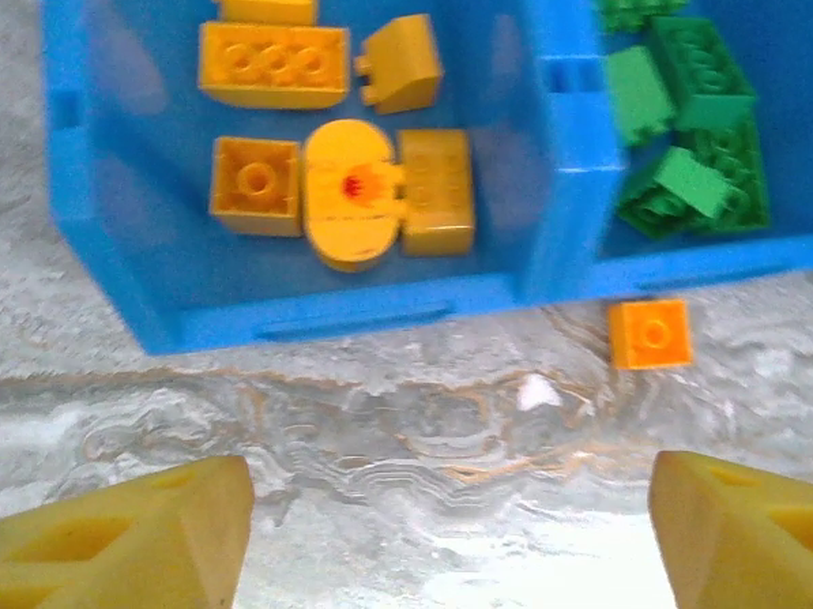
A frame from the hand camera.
Once the photo is flipped top to bottom, which side of the frame holds the blue bin @ (132,128), left or right?
left
Viewed in portrait after a clockwise quarter-turn, does the blue bin @ (132,128) lie toward the bottom or top?
top
To get the orange lego @ (650,333) closer to the gripper, should someone slide it left or right in the camera image?
left
